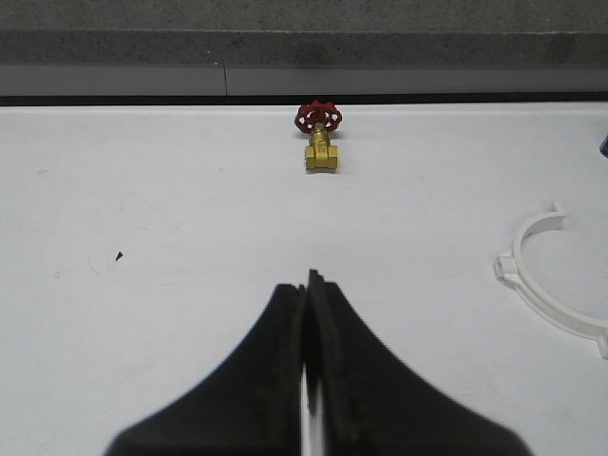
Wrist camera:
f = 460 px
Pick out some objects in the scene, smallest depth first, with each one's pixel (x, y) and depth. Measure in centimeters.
1. black object: [373, 405], 6.6 cm
2. white curved plastic part: [509, 266], 40.0 cm
3. brass valve with red handle: [316, 119], 51.2 cm

